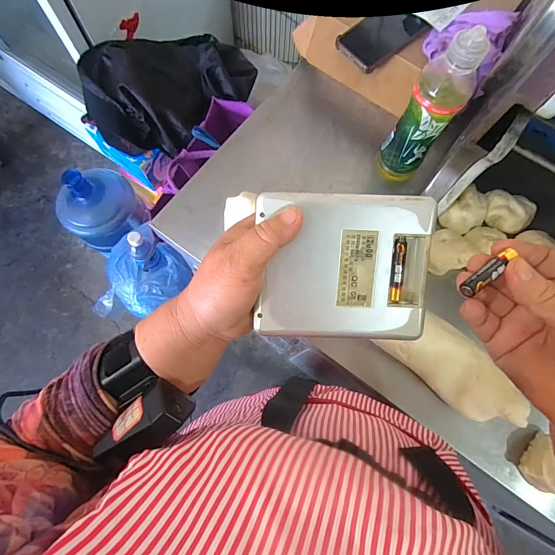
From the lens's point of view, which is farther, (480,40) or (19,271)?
(19,271)

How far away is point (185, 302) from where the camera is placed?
236 mm

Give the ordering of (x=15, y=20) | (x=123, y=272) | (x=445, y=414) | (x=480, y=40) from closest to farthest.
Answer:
(x=480, y=40)
(x=445, y=414)
(x=123, y=272)
(x=15, y=20)

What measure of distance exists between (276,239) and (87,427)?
189 millimetres

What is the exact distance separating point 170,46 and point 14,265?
105.9 centimetres

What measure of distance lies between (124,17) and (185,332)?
936mm

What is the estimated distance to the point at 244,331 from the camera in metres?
0.26

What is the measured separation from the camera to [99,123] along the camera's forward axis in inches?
31.07

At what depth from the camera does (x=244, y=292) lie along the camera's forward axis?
0.22m

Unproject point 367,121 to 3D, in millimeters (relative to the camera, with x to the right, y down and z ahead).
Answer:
(161, -279, 593)

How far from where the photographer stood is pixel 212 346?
0.836 feet

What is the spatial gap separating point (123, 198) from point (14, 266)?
0.63 m

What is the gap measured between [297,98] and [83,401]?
23.00 inches

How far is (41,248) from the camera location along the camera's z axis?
1.31 metres

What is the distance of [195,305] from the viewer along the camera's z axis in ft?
0.76

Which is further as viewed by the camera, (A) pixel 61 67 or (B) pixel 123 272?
(A) pixel 61 67

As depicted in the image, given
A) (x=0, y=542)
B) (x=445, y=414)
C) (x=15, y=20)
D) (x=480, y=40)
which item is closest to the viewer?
(x=0, y=542)

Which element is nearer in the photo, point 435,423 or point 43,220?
point 435,423

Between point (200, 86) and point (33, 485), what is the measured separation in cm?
84.0

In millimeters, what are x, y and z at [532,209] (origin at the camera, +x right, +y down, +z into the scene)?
(400, -106, 520)

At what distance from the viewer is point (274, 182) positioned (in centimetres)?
55.5

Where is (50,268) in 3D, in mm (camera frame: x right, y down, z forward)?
(-906, -37, 1321)

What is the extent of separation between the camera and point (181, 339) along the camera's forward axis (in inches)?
9.44
